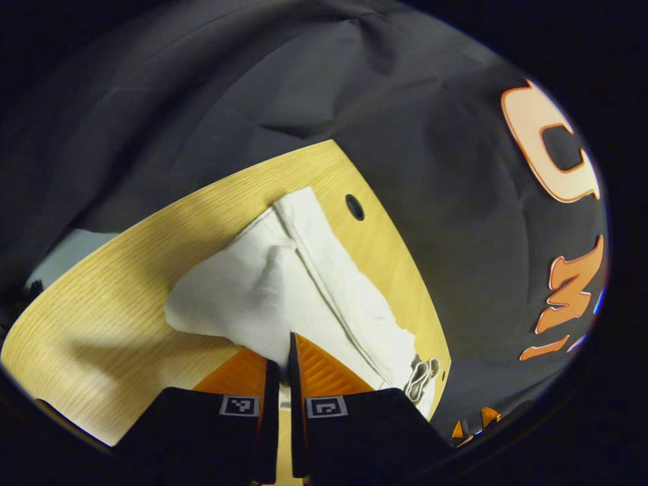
From the lens, the spot at 246,115 is about two hundred ninety-eight millimetres away.
From the lens, the spot at 130,285 is about ninety-seven millimetres away.
From the lens, the spot at 376,308 is about three hundred one millimetres away.
From the lens, the spot at 217,208 is about one hundred seventy-seven millimetres away.
From the lens, the spot at 435,133 is about three hundred seventy-one millimetres away.
From the lens, the spot at 372,142 is about four hundred fifty-seven millimetres away.
The spot at 241,285 appears at a camera distance of one hundred fifty millimetres.
The actual distance between the spot at 130,285 and the spot at 217,208 is close to one hundred nine millimetres.
